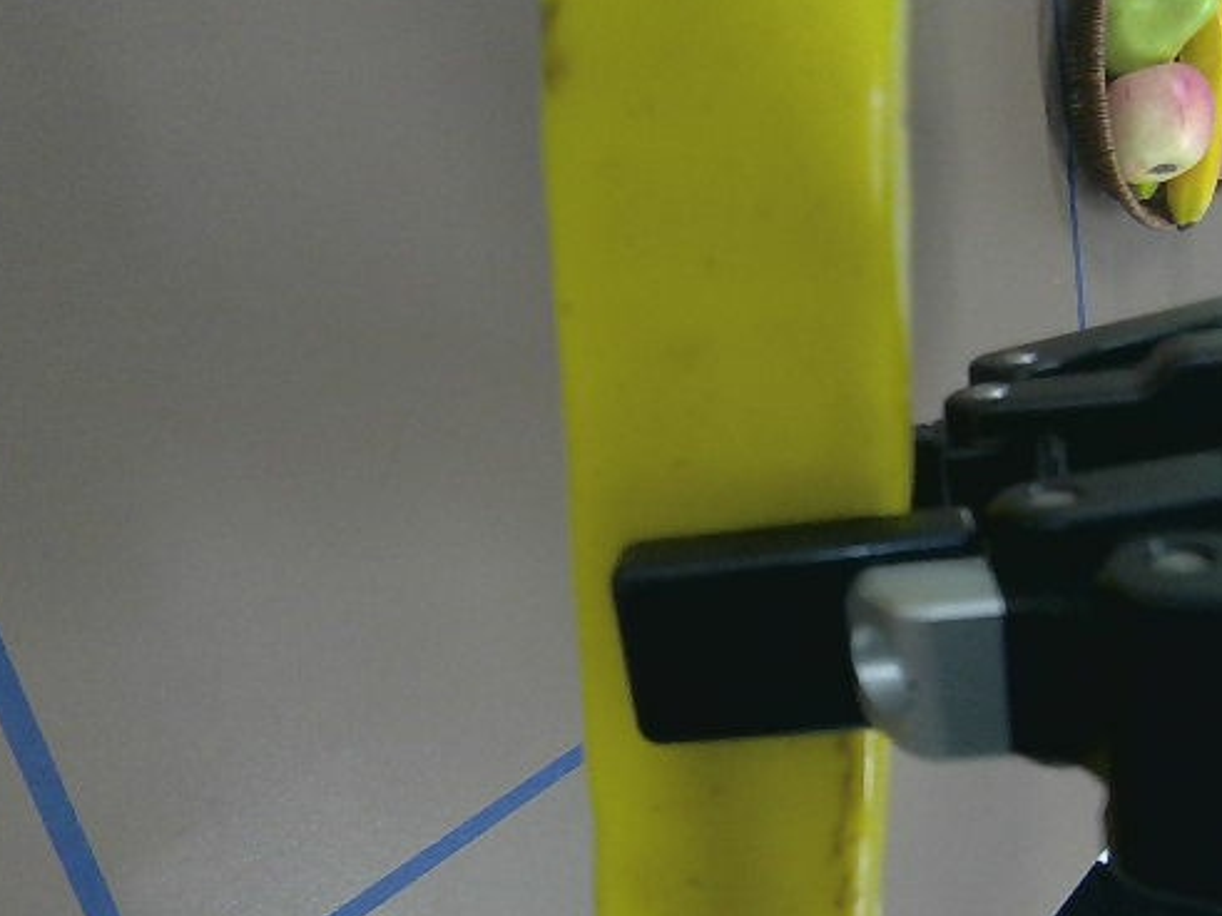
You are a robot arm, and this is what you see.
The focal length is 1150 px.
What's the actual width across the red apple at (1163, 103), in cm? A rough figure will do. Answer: 7cm.
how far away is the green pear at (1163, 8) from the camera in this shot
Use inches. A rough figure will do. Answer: 31in.
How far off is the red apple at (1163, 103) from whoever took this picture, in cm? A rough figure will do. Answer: 81cm.
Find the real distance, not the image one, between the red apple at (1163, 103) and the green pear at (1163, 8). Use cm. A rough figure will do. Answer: 6cm.
